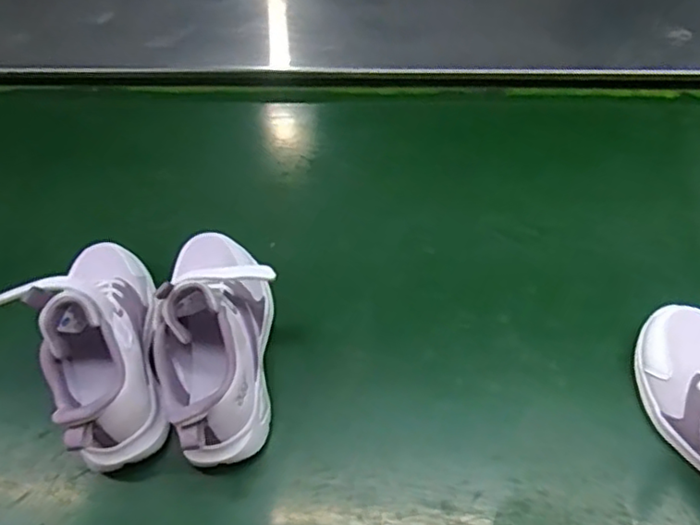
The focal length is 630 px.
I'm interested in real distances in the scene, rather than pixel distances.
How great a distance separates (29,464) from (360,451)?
0.896ft

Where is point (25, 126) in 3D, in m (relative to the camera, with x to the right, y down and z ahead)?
(-0.359, -0.151, 0.719)

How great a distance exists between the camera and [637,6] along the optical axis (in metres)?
0.737

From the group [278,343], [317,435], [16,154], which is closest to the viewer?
[317,435]

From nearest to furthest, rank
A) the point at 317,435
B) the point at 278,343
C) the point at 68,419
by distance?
the point at 68,419, the point at 317,435, the point at 278,343

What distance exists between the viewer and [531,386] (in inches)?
19.77

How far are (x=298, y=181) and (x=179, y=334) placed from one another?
0.759 ft

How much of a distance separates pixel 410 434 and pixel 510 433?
7.9 cm

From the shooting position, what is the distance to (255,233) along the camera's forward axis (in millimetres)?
636

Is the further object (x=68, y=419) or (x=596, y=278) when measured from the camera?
(x=596, y=278)

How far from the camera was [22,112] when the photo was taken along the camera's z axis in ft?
2.382

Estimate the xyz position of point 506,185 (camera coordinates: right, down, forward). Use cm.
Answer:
(15.7, -7.7, 62.0)

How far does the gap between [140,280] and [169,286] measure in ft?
0.416

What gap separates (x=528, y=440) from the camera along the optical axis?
18.99 inches

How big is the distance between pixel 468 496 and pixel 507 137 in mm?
372

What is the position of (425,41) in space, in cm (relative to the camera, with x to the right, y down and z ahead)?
(9.6, -28.0, 78.9)

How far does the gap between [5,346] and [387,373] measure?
348 mm

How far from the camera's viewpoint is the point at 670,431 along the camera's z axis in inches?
18.13

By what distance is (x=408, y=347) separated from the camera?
0.537 meters

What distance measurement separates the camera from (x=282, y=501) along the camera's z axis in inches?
19.23

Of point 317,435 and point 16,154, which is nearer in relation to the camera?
point 317,435

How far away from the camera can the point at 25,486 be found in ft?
1.701

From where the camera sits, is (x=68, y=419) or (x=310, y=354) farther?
(x=310, y=354)
